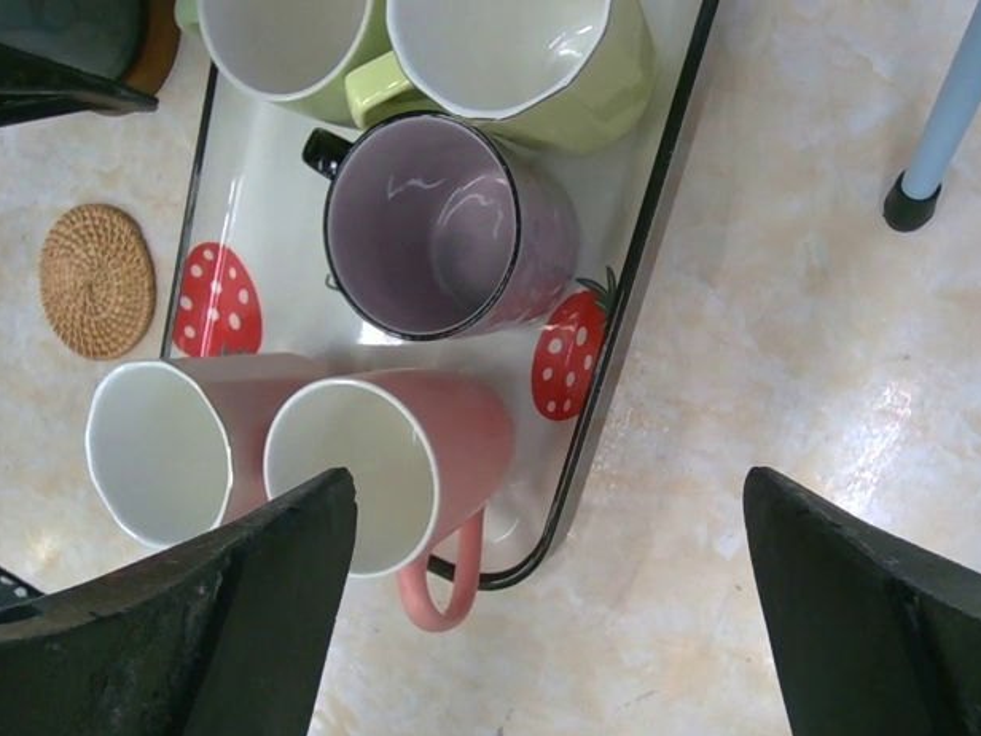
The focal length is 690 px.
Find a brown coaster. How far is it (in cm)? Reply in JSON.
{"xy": [96, 277], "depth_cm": 43.9}
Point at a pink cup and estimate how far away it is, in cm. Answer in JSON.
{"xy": [410, 426], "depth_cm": 28.2}
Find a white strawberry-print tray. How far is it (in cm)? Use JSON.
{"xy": [260, 303], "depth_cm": 40.3}
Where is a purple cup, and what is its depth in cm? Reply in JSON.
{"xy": [451, 238], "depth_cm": 35.0}
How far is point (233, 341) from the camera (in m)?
0.411
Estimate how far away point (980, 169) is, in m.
0.286
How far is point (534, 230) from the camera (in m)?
0.271
